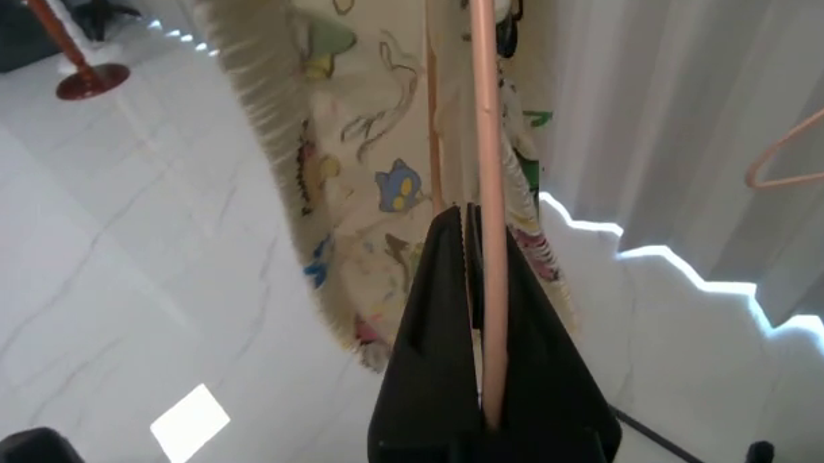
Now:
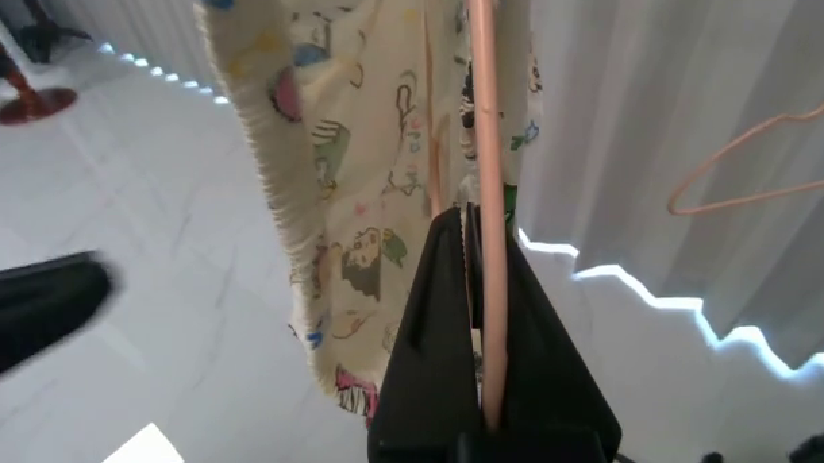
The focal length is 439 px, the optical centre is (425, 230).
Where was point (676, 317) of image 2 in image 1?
[726, 303]
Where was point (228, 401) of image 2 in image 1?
[272, 368]
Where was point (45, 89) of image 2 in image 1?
[100, 65]
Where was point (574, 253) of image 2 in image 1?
[619, 232]
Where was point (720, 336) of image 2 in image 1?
[775, 324]
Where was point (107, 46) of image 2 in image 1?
[156, 23]
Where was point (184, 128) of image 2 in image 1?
[229, 103]
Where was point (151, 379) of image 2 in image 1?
[201, 344]
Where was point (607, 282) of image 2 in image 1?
[653, 263]
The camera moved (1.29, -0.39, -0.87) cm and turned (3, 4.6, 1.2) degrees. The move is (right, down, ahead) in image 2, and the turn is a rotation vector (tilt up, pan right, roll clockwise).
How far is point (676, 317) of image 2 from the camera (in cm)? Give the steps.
Same point in image 1: (726, 303)
Lens distortion: small
Corrected for the turn = (726, 303) rotated by (-3, -4.6, -1.2) degrees = (681, 317)
Shift in x = 681 - 676 = 5 px, too small to triangulate
Estimated depth ≈ 127.3 cm
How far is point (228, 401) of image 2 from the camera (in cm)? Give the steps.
Same point in image 1: (272, 368)
Lens distortion: small
Corrected for the turn = (272, 368) rotated by (-3, -4.6, -1.2) degrees = (231, 402)
Shift in x = 231 - 228 = 3 px, too small to triangulate
Estimated depth ≈ 118.0 cm
